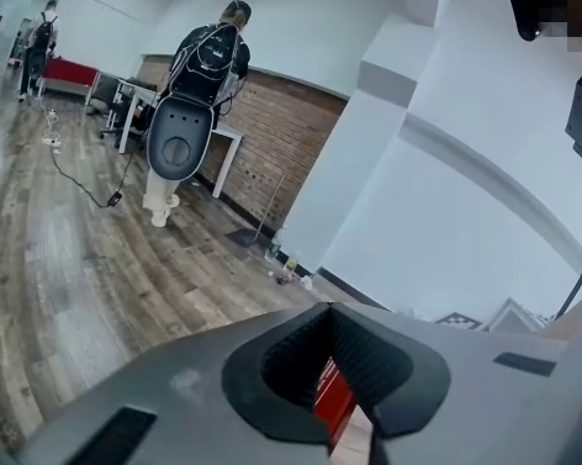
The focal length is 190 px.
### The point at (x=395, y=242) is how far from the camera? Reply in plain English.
Measured from the camera, the point at (x=395, y=242) is 1289 millimeters away.

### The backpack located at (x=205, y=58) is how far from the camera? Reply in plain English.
Measured from the camera, the backpack located at (x=205, y=58) is 699 millimeters away.

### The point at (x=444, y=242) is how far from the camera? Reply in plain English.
Measured from the camera, the point at (x=444, y=242) is 1112 millimeters away.

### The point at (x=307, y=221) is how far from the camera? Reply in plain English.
Measured from the camera, the point at (x=307, y=221) is 1405 millimeters away.

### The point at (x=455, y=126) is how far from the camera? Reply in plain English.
Measured from the camera, the point at (x=455, y=126) is 816 millimeters away.

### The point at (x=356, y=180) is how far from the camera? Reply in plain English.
Measured from the camera, the point at (x=356, y=180) is 1186 millimeters away.

